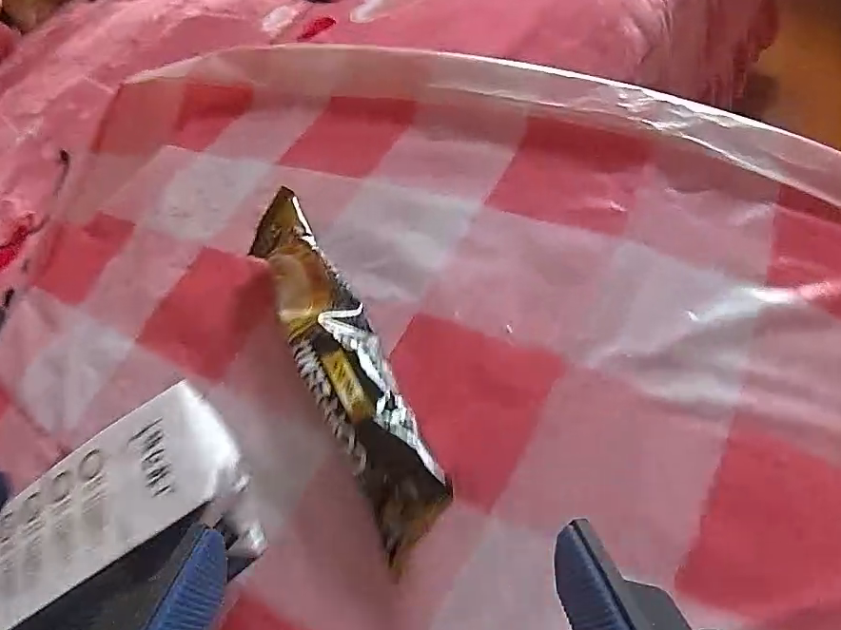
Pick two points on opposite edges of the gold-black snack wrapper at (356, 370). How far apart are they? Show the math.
Real size ≈ 2.6 cm
Endpoints: (311, 392), (385, 357)
Apparent size = √((385 − 311)² + (392 − 357)²) = 82 px
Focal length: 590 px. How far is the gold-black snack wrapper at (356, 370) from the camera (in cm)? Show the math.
Depth = focal length × real size / apparent size = 590 × 2.6 / 82 = 18.7 cm
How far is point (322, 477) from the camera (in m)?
0.184
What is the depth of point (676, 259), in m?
0.188
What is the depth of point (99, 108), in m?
0.661
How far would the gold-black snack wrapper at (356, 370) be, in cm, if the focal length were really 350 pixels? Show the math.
Depth = focal length × real size / apparent size = 350 × 2.6 / 82 = 11.1 cm
